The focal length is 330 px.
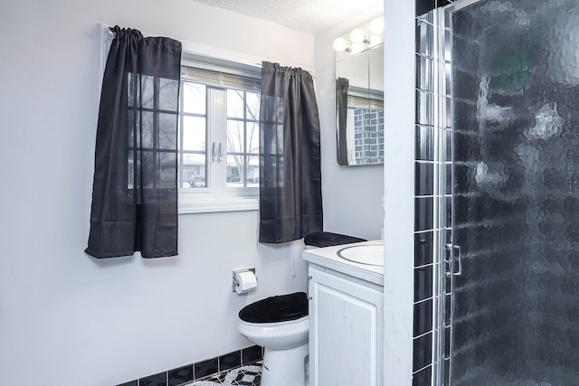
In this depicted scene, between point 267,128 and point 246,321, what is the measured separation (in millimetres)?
1142

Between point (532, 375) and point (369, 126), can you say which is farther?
point (369, 126)

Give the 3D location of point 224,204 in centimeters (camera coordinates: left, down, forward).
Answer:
(39, 7, 203)

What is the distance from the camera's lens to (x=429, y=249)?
3.36 ft

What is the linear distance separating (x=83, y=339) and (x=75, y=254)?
0.43 m

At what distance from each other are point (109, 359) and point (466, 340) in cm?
167

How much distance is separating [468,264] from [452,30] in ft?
2.39

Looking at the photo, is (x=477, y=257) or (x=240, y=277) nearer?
(x=477, y=257)

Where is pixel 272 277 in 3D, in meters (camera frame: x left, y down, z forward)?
(0.11, 0.57, 2.22)

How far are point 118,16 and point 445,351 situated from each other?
81.4 inches

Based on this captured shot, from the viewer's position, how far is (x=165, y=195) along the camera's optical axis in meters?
1.75

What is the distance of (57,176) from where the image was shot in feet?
5.17

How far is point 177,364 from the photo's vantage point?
1.89m

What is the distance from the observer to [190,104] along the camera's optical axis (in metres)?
2.00

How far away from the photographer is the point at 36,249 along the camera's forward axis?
60.3 inches

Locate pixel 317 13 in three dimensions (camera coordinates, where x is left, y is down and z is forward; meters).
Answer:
(-0.18, -1.12, 2.06)

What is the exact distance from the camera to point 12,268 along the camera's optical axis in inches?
58.4

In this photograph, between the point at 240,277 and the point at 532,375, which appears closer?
the point at 532,375

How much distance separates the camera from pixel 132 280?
177 centimetres

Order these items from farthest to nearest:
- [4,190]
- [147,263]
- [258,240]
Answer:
[258,240] > [147,263] > [4,190]

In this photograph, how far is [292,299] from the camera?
186 centimetres

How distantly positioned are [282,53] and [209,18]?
1.71 feet

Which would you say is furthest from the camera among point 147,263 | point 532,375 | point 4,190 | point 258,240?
point 258,240
